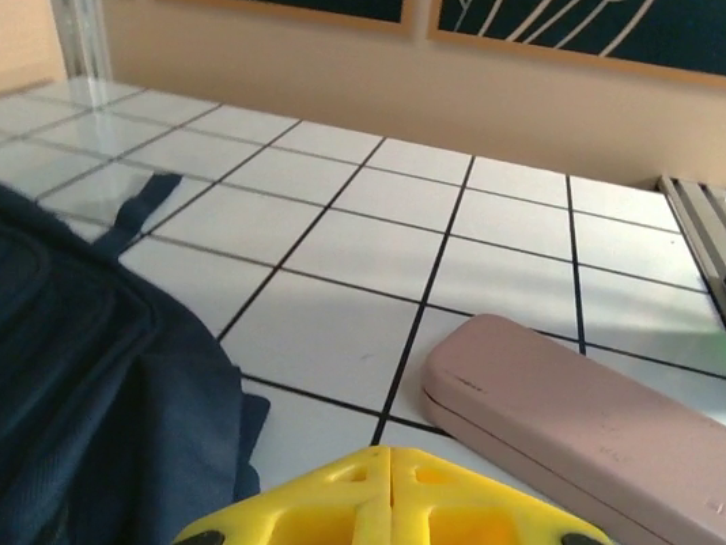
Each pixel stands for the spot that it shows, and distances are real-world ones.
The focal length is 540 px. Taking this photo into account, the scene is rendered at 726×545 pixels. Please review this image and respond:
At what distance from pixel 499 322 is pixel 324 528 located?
230 millimetres

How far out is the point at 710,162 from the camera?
57.2 centimetres

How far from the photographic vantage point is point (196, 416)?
18.1 centimetres

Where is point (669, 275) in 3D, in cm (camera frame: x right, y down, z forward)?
(23.8, 0.2, 40.8)

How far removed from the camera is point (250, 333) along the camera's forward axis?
305 millimetres

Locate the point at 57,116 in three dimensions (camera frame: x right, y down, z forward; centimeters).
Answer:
(-31.2, -16.0, 55.7)

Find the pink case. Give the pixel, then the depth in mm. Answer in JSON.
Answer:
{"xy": [624, 457], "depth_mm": 218}

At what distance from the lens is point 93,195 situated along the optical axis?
1.387ft

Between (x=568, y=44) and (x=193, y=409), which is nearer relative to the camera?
(x=193, y=409)

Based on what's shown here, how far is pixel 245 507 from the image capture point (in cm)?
7.0

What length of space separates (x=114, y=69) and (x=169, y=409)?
0.683 m

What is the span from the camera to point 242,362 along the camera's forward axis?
0.931ft

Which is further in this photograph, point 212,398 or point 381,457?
point 212,398

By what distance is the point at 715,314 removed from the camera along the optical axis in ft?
1.200

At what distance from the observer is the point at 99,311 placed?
225 millimetres

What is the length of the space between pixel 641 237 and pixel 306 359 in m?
0.329

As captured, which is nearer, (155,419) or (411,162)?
(155,419)

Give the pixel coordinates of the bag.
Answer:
[55, 416]

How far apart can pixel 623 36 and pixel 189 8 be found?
1.622 feet
